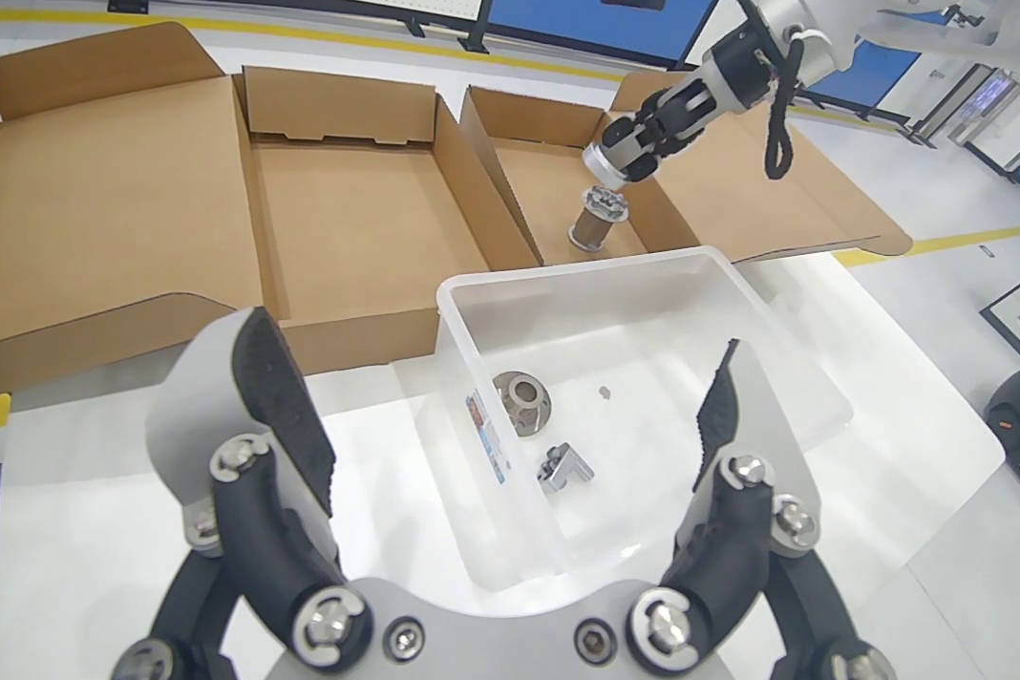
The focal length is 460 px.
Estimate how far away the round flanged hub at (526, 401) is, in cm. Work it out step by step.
True span ≈ 5.2 cm
Endpoints: (512, 372), (540, 429)
Span in pixels = √((540 − 512)² + (429 − 372)²) = 64 px
Depth = focal length × true span / span in pixels = 460 × 5.2 / 64 = 37.4 cm
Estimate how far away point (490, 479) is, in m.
0.318
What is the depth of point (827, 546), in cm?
37.7
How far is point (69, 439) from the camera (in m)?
0.284
